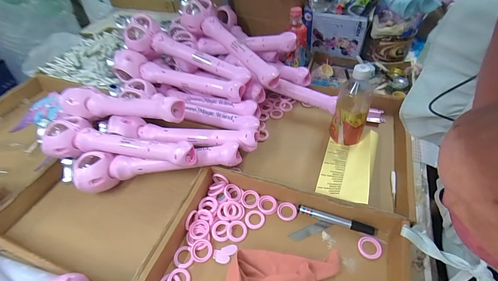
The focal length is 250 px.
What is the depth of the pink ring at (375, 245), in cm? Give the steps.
Edge pixels: (357, 247), (382, 247)
True size ~ 4.3 cm
Apparent size = 382 - 357 = 25 px
Depth = focal length * true size / apparent size = 250 * 4.3 / 25 = 43.0 cm
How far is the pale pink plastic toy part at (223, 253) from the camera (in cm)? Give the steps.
Edge pixels: (212, 258), (237, 249)
True size ~ 4.7 cm
Apparent size = sqrt((237 - 212)**2 + (258 - 249)**2) = 27 px
Depth = focal length * true size / apparent size = 250 * 4.7 / 27 = 43.5 cm
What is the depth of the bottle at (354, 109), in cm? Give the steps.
Edge pixels: (365, 63), (342, 144)
True size ~ 18.4 cm
Apparent size = sqrt((365 - 342)**2 + (144 - 63)**2) = 84 px
Depth = focal length * true size / apparent size = 250 * 18.4 / 84 = 54.8 cm
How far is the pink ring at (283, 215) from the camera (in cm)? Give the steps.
Edge pixels: (276, 211), (297, 211)
True size ~ 4.0 cm
Apparent size = 297 - 276 = 21 px
Depth = focal length * true size / apparent size = 250 * 4.0 / 21 = 47.6 cm
